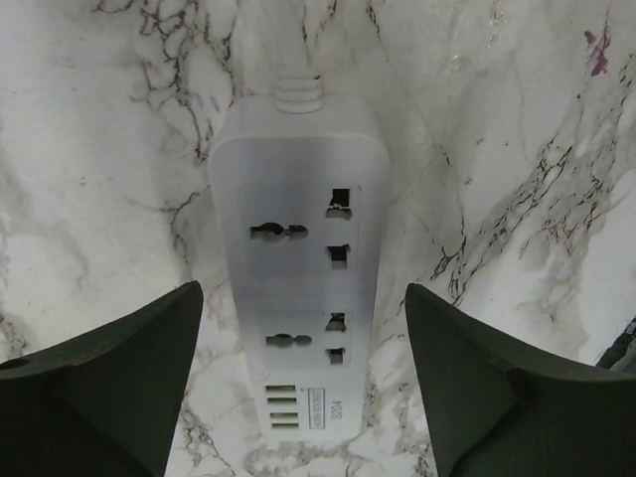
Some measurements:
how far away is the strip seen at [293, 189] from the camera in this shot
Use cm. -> 10.7 centimetres
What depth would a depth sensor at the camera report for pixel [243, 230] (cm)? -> 11.5 centimetres
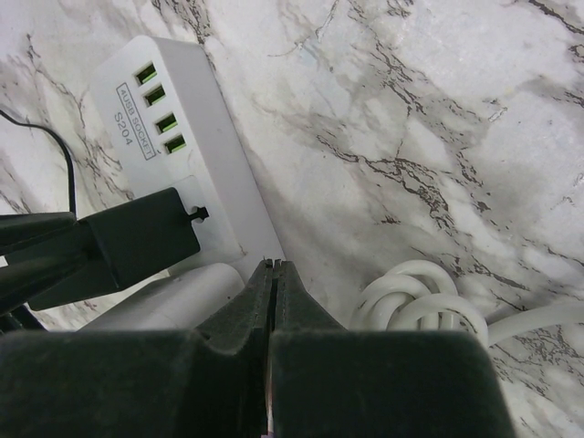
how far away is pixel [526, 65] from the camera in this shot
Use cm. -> 12.0 centimetres
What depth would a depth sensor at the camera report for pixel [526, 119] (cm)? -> 12.4 centimetres
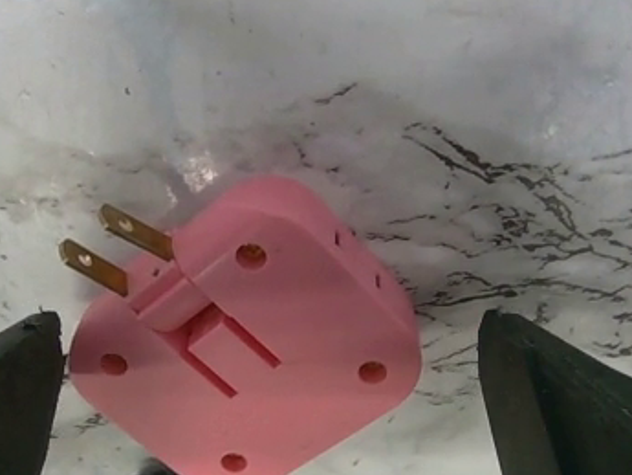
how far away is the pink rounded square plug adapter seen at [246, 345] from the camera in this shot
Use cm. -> 13.7 centimetres
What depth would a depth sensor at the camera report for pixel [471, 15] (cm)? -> 13.0 centimetres
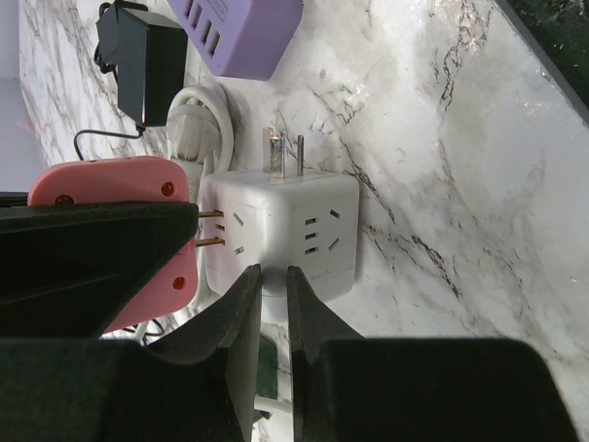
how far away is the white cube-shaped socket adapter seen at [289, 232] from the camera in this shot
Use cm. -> 14.6 centimetres
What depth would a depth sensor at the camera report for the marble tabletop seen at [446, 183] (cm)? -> 14.8 centimetres
